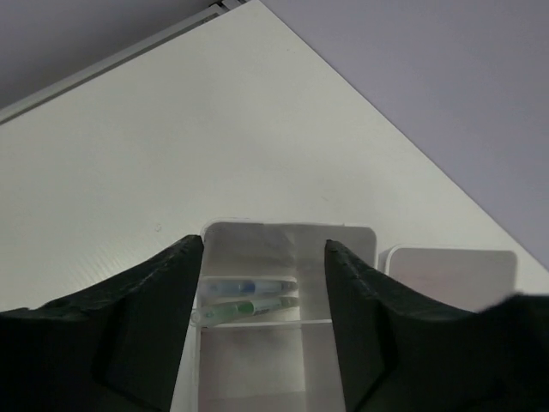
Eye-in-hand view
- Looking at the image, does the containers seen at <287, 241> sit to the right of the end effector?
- yes
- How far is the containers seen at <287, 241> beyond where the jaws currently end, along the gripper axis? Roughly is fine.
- 2 centimeters
